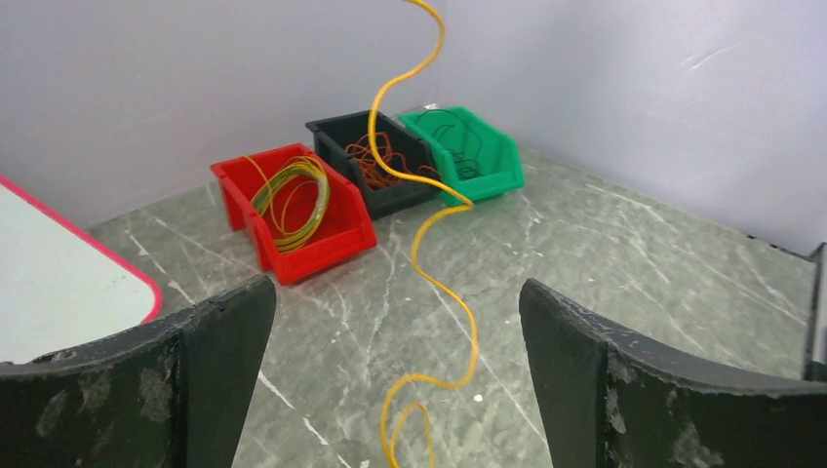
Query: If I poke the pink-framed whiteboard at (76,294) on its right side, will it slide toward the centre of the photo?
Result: no
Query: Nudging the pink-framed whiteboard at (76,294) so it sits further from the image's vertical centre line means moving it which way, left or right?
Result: left
